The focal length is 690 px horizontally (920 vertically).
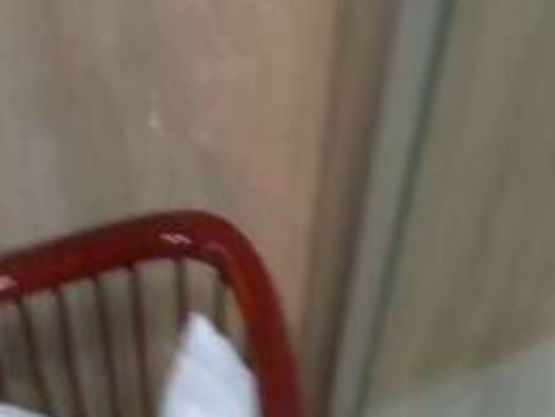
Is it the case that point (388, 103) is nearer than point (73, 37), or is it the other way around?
point (73, 37)

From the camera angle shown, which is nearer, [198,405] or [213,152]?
[198,405]

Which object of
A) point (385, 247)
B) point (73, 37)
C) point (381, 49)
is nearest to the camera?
point (73, 37)

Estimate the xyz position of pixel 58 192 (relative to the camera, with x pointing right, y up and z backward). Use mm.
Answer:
(-102, 6, -310)

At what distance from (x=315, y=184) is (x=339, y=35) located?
0.069 metres

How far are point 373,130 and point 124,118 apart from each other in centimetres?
11.6

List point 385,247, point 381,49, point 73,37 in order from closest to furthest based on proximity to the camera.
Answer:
point 73,37
point 381,49
point 385,247

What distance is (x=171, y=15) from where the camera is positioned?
28.9 centimetres

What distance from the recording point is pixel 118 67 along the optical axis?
0.954 ft

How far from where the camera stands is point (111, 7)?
10.89 inches

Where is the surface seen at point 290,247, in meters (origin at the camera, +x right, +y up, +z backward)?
(0.006, -0.017, -0.397)

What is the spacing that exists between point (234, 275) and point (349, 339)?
0.432 feet

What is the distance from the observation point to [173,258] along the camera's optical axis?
30.2 centimetres

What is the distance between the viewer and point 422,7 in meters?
0.295

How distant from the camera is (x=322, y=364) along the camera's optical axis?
44.2 cm

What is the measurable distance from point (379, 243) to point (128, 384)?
14.2cm

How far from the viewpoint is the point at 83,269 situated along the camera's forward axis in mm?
283

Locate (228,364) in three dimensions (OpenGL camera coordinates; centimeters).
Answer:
(-2.2, -5.2, -30.1)

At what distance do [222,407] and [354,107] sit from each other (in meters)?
0.125

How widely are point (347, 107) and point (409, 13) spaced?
0.055 m

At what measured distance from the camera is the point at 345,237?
37.7 cm

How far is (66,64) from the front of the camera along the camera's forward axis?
0.919ft

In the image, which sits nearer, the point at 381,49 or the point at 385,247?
the point at 381,49
